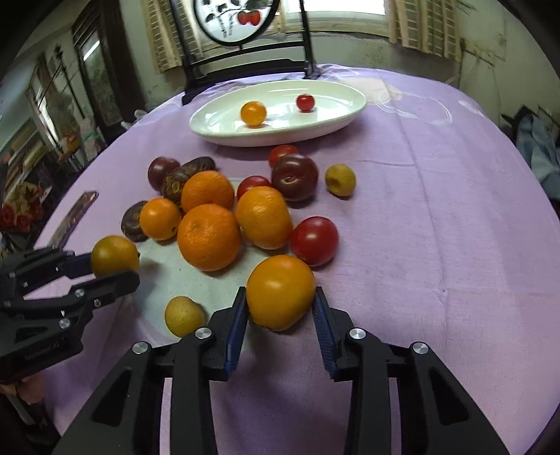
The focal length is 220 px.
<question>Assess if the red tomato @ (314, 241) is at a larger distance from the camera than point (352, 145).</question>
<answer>No.</answer>
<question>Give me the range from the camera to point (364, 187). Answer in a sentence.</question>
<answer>The depth is 178 millimeters.</answer>
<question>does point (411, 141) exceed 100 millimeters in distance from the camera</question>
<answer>Yes.</answer>
